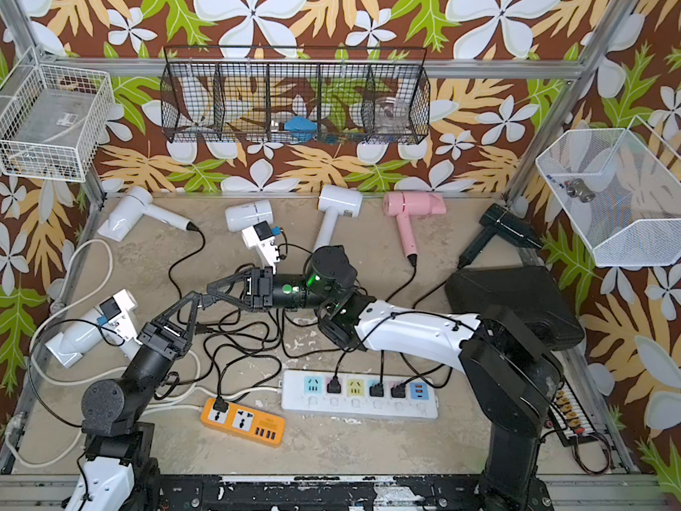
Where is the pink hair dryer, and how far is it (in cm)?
(401, 205), 113.6 cm
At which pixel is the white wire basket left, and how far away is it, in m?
(45, 123), 0.865 m
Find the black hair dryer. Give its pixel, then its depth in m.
(497, 220), 1.110 m
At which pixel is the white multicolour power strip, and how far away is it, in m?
(335, 393), 0.851 m
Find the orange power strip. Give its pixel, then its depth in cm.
(248, 423), 81.6 cm
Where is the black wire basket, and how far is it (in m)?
(219, 93), 0.981 m
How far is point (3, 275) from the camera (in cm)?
85.6
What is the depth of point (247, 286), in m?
0.68
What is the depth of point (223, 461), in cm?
80.9
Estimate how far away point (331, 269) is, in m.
0.63
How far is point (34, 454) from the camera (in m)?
0.81
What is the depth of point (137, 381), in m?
0.64
